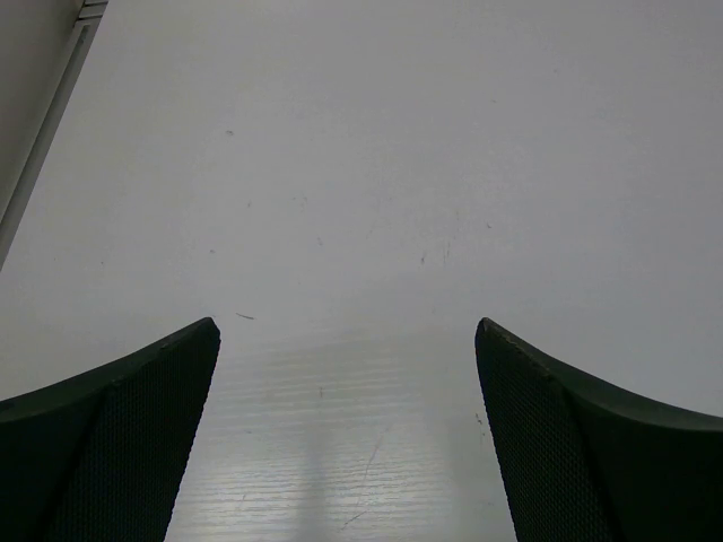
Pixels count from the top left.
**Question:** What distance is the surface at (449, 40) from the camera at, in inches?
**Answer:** Around 15.4 in.

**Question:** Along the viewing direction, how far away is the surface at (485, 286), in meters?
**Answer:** Maybe 0.262 m.

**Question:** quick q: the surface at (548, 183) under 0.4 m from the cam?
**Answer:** Yes.

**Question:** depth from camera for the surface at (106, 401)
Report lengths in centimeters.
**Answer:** That's 8.4 cm.

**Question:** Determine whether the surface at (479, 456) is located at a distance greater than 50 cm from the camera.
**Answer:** No.

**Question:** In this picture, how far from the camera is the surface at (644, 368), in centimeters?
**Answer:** Its depth is about 23.0 cm.

